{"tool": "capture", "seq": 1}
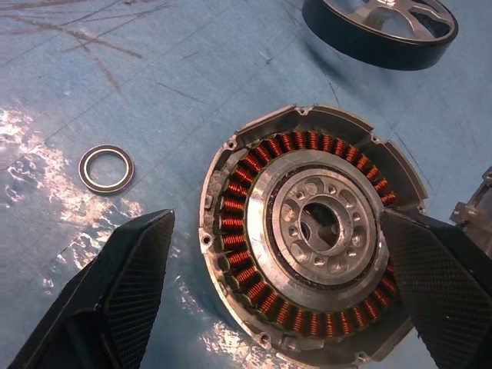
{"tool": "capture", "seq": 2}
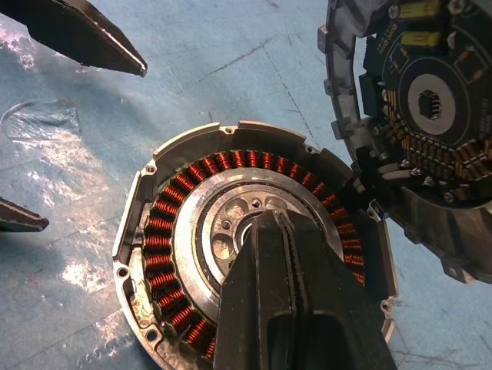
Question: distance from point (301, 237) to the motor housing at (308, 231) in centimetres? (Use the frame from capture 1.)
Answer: 0.8 cm

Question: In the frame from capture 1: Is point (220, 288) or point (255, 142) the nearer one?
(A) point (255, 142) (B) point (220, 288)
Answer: (B) point (220, 288)

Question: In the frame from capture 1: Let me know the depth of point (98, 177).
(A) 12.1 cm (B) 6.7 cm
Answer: (A) 12.1 cm

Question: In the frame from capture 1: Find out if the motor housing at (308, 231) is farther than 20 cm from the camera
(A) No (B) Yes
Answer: (A) No

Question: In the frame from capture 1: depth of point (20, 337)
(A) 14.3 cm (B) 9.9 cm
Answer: (B) 9.9 cm

